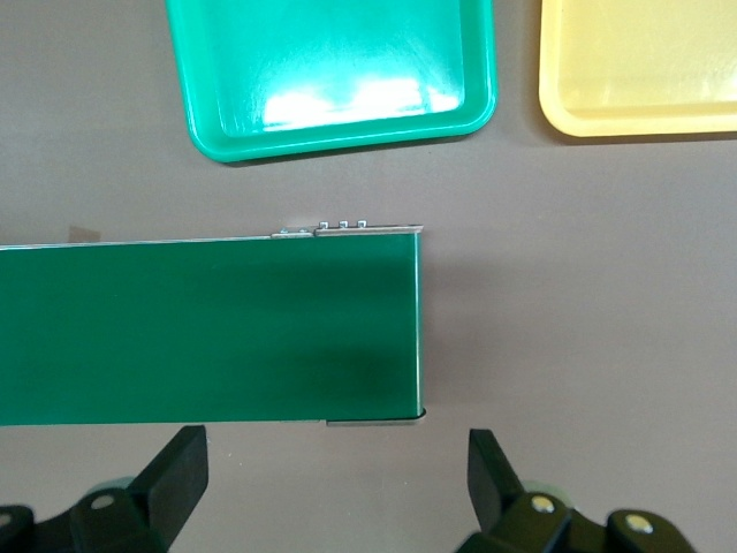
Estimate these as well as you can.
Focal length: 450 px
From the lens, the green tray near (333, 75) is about 37 cm away.
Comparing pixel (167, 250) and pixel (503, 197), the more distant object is pixel (503, 197).
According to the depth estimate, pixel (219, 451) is 45 cm from the camera.
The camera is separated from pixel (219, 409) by 36 cm.
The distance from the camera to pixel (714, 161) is 38 cm.
